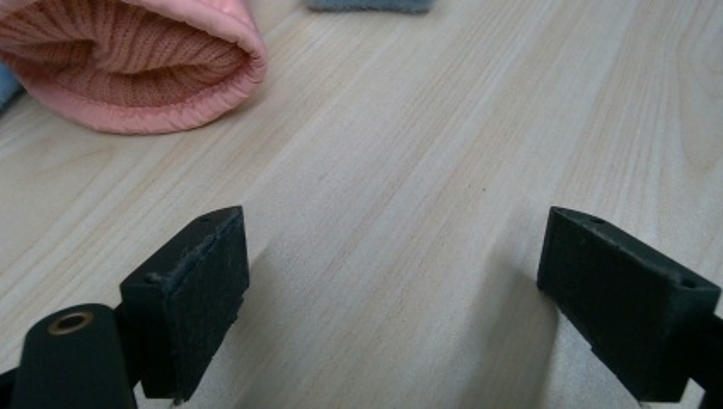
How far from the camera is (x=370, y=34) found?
0.497 ft

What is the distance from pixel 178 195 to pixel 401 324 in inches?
3.09

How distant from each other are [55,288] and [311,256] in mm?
71

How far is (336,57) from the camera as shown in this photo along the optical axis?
0.145m

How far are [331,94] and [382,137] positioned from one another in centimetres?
2.7

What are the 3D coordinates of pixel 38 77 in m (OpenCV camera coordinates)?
(-0.110, -0.044, 0.126)

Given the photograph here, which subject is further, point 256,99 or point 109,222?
point 256,99

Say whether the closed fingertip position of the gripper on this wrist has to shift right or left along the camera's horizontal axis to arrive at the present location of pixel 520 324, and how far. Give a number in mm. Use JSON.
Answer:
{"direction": "right", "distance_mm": 33}

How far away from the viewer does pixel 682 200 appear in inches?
4.56

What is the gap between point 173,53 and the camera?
0.344 feet

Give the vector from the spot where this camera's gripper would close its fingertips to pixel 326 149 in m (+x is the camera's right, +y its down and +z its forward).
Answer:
(-0.021, -0.026, 0.011)

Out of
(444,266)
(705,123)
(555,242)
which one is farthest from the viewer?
(705,123)

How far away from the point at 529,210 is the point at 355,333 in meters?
0.064

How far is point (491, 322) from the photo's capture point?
0.323ft

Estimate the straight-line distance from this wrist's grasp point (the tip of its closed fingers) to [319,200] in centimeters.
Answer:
2.4

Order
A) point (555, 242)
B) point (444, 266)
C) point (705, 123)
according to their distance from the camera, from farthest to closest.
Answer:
point (705, 123), point (444, 266), point (555, 242)

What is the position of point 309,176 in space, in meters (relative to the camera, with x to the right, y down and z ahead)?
(-0.017, -0.009, 0.119)

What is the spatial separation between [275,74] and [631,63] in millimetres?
139

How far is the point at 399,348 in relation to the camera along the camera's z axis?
9.5 centimetres

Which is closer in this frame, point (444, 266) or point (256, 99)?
point (444, 266)

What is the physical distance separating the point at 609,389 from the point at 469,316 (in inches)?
1.46

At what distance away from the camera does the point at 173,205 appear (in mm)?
114

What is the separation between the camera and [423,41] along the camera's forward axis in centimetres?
15.0

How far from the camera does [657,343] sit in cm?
6.1

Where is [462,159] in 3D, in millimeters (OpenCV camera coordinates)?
(34, -15, 123)

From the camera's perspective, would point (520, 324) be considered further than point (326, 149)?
No

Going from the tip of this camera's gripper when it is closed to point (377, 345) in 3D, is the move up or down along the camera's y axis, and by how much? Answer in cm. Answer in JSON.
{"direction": "down", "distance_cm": 2.9}
